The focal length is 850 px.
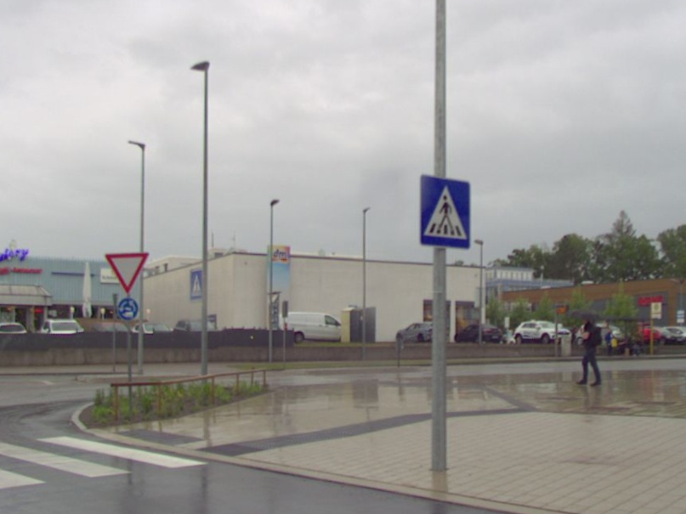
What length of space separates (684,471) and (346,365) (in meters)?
31.5

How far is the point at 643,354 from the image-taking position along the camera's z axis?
54.4 metres

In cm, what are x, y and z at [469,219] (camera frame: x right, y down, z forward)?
(138, -39, 936)

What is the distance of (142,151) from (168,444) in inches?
821

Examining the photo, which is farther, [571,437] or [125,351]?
[125,351]

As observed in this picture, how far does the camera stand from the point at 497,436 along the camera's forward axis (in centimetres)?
1096

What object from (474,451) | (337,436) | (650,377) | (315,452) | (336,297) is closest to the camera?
(474,451)

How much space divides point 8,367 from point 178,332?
865cm

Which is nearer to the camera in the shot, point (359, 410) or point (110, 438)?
point (110, 438)

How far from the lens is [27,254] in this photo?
5919cm

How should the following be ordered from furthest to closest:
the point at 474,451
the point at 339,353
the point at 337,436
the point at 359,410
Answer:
the point at 339,353 → the point at 359,410 → the point at 337,436 → the point at 474,451

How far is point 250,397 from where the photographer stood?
66.1 ft

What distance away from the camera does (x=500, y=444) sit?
10.2 meters

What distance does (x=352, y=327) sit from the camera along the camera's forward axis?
50310 millimetres

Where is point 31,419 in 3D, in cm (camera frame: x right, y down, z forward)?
(-1464, 739, 3895)

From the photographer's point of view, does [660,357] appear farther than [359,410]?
Yes

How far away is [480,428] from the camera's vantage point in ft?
37.7

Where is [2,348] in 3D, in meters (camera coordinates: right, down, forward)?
(-15.90, 4.16, 39.01)

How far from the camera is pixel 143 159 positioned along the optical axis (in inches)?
1211

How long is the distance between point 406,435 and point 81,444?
4473mm

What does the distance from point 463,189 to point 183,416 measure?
765 cm

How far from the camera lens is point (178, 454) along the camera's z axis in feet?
34.8

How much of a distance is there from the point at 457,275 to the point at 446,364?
92.2ft
